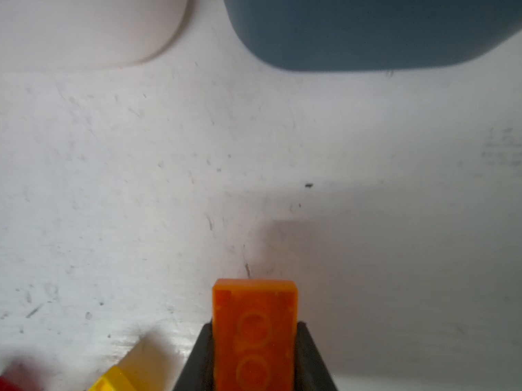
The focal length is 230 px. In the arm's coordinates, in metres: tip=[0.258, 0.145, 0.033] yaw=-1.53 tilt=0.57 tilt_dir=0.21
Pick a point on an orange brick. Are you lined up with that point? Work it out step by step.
Orange brick: at (244, 338)
Going straight down, the gripper lands at: (254, 335)
Offset right in the image ≈ -0.002 m
Offset up in the image ≈ 0.007 m
Image right, in the arm's axes = (cos(yaw), sin(yaw)) = (cos(-1.53), sin(-1.53)) = (0.041, -0.999)
Image up, in the arm's axes = (-sin(yaw), cos(yaw)) = (0.999, 0.041)
Move = offset right × image right + offset up × image up = -0.002 × (0.041, -0.999) + 0.007 × (0.999, 0.041) = (0.007, 0.002) m
New position = tip + move = (0.258, 0.145) + (0.007, 0.002) = (0.265, 0.147) m
Distance to move = √(0.007² + 0.002²) = 0.007 m
Lined up (within 0.02 m)? 0.007 < 0.02, so yes
